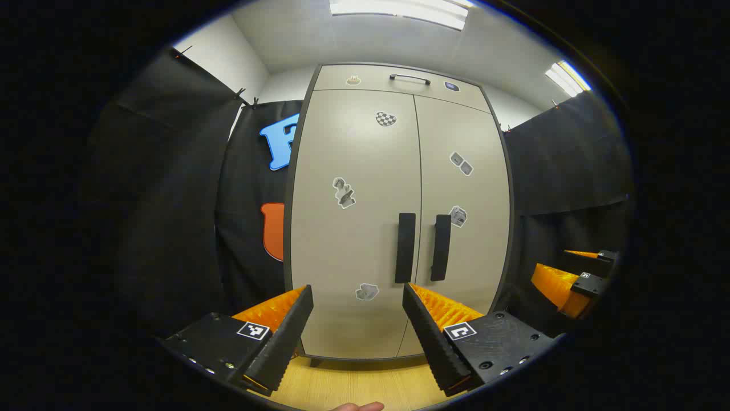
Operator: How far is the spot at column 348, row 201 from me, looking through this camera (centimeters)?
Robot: 32.7 centimeters
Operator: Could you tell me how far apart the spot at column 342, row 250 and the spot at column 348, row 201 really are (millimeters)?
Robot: 102 millimeters
